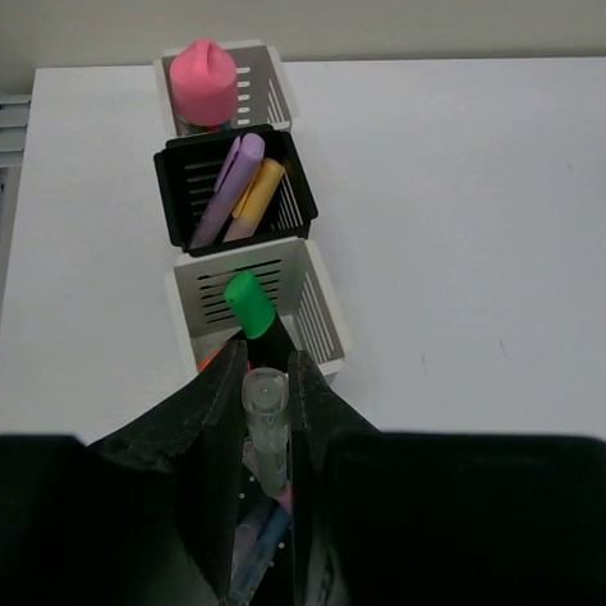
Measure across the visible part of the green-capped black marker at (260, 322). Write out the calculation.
True size: about 2.4 cm
Endpoints: (244, 331), (278, 314)
Size in the image = sqrt((278 - 244)^2 + (331 - 314)^2) = 38 px
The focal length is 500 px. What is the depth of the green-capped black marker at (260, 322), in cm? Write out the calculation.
Depth = focal length * true size / size in the image = 500 * 2.4 / 38 = 31.6 cm
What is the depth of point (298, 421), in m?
0.090
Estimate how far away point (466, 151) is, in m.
0.463
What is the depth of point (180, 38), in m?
0.463
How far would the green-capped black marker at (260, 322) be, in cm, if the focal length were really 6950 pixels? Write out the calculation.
Depth = focal length * true size / size in the image = 6950 * 2.4 / 38 = 438.9 cm
